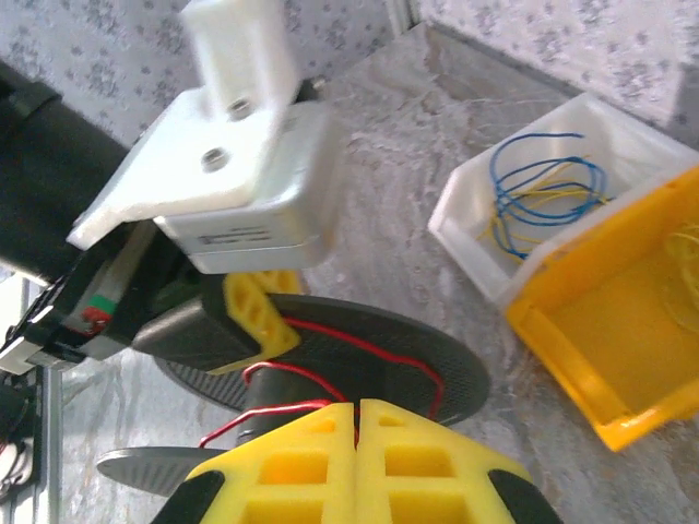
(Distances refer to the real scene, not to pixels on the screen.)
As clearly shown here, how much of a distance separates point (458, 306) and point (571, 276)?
10.5 centimetres

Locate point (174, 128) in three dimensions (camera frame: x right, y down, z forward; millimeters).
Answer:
(-48, -36, 115)

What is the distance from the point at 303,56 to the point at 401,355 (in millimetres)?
650

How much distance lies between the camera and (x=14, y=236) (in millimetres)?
125

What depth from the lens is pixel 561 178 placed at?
1.379 feet

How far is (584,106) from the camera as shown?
378mm

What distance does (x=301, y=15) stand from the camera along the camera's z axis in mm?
674

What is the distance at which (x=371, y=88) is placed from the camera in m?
0.644

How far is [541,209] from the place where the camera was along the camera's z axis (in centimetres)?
41.4

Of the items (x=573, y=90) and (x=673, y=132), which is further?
(x=573, y=90)

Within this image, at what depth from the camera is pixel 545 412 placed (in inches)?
12.85

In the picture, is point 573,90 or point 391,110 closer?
point 573,90

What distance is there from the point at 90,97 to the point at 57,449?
474 mm

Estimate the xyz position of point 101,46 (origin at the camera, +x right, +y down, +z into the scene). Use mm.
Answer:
(-344, -298, 581)

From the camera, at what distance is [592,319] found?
1.138 feet

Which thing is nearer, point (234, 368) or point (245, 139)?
point (245, 139)

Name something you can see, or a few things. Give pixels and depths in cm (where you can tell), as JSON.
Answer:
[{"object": "spool flange", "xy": [459, 371], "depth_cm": 21.8}, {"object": "red cable", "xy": [360, 344]}]

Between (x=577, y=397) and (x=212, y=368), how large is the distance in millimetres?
250
